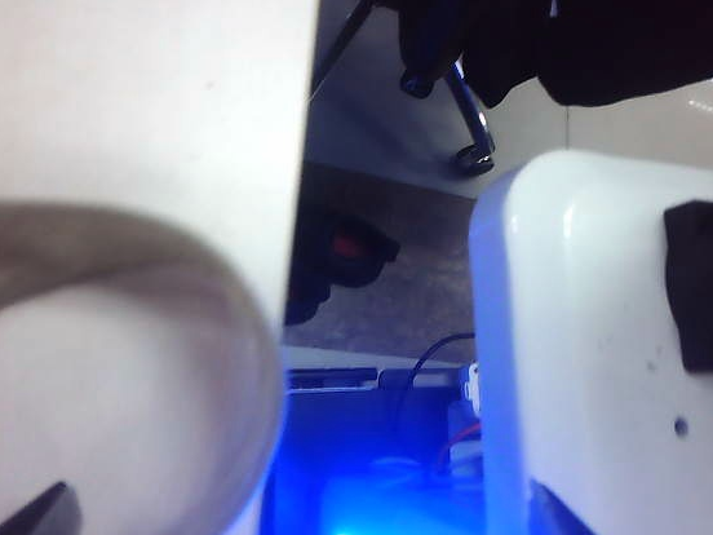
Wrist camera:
Estimate depth: the spot at pixel [395, 125]. Answer in m.
1.017

Depth reading at the spot at pixel [466, 129]? Answer in m.
1.072

is the camera less than 0.24 m away from the spot at pixel [180, 356]
Reply YES or NO.
YES

For this image, determine the depth of the spot at pixel [438, 305]. Answer in m.
0.980

Guess how far the spot at pixel [570, 239] is from the lens. Answer in m.
0.187

